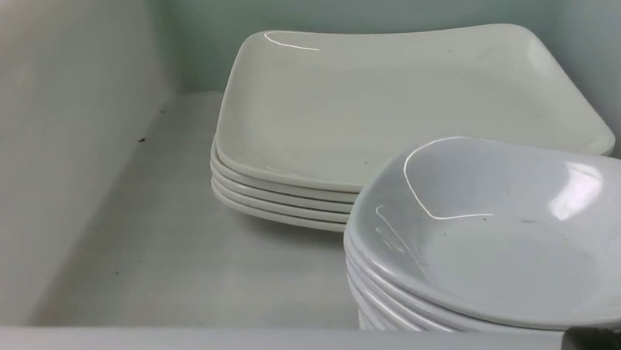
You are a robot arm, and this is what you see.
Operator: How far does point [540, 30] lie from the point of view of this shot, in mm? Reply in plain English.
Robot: About 573 mm from the camera.
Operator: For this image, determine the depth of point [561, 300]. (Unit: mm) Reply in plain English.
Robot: It's about 272 mm away.
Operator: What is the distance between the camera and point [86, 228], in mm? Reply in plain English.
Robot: It's 445 mm away.
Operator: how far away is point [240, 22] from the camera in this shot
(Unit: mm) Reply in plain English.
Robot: Its depth is about 597 mm.
